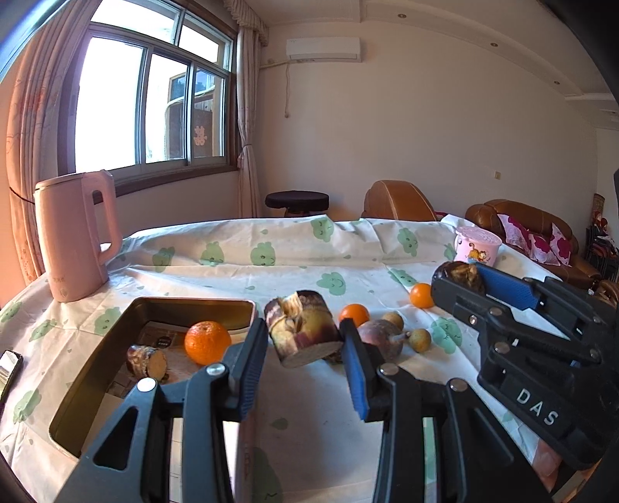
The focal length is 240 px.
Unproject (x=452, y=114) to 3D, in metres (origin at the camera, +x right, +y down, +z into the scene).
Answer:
(1.629, -1.636, 1.791)

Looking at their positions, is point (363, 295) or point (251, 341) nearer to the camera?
point (251, 341)

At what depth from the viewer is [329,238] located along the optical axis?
0.434 m

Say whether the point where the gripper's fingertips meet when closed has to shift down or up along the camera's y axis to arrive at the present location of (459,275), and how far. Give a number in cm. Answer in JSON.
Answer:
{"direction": "up", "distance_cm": 2.8}

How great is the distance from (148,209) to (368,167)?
81.68 inches

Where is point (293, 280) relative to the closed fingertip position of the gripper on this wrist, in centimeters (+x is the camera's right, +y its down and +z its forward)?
(-1.5, -1.1, 23.4)

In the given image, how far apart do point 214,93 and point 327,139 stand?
1.269 meters

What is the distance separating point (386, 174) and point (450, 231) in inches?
80.95

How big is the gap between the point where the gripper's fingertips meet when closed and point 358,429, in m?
0.105

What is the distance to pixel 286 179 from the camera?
248.0cm

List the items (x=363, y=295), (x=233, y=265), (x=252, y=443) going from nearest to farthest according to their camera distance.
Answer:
(x=252, y=443), (x=363, y=295), (x=233, y=265)

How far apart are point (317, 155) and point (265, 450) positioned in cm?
255.3

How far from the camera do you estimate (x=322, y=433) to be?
14.6 cm

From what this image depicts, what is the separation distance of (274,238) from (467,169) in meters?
2.657

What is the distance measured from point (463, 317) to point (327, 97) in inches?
103.97

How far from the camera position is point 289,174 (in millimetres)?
2451

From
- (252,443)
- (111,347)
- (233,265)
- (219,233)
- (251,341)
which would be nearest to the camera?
(251,341)

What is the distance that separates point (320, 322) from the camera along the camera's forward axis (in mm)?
101

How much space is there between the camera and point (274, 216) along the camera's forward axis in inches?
97.05

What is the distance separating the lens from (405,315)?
11.09 inches

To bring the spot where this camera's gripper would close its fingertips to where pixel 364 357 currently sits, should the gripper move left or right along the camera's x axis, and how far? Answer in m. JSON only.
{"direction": "right", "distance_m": 0.024}

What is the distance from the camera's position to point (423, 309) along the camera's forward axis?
293 millimetres

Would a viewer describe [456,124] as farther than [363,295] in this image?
Yes

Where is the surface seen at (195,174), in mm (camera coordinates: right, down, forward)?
(-817, -690, 1584)

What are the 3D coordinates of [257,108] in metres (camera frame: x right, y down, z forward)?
(-0.508, -1.743, 2.194)

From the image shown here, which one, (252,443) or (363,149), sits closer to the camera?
(252,443)

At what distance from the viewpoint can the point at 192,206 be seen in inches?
62.91
